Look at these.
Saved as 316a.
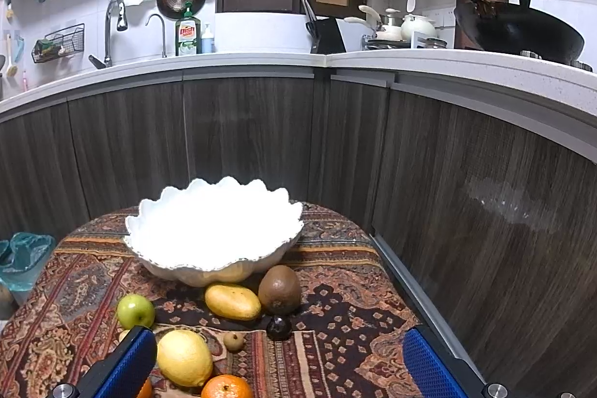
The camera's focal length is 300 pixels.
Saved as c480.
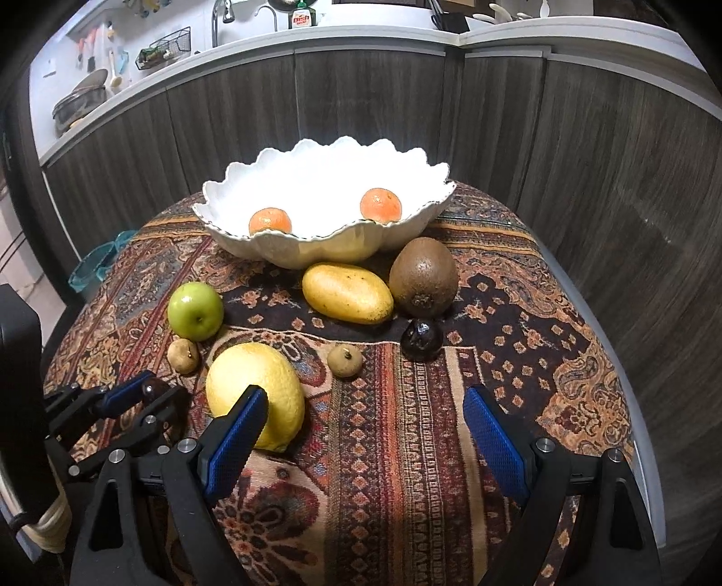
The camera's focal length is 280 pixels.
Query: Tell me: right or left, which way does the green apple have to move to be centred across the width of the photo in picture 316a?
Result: right
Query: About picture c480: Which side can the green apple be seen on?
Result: left
